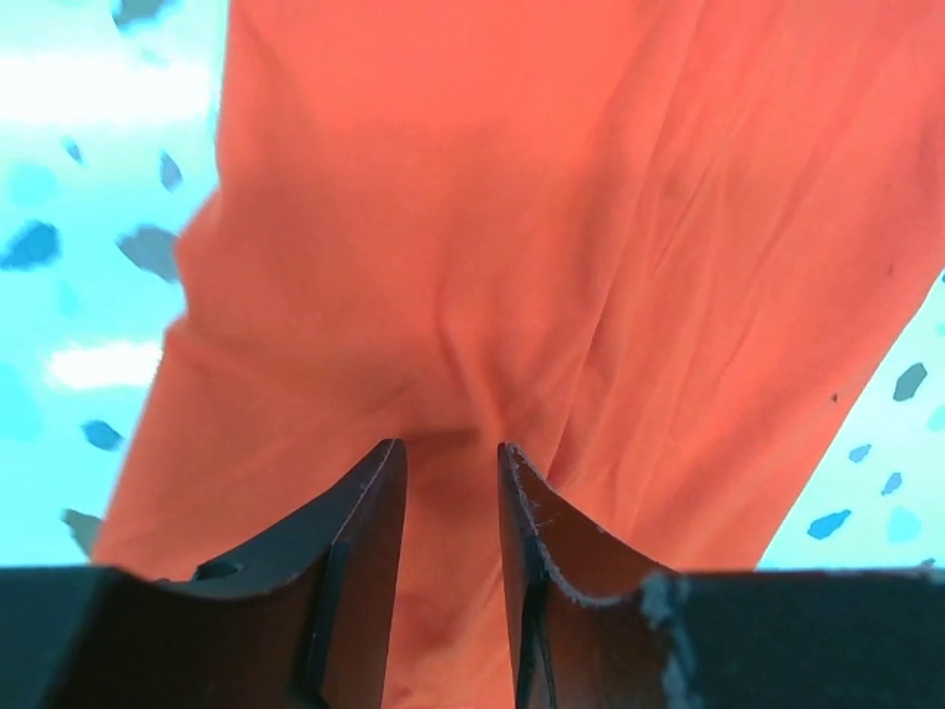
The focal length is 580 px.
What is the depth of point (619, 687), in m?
0.042
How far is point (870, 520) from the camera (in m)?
0.225
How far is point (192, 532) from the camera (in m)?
0.165
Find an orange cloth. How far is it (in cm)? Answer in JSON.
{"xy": [625, 237], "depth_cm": 16.4}
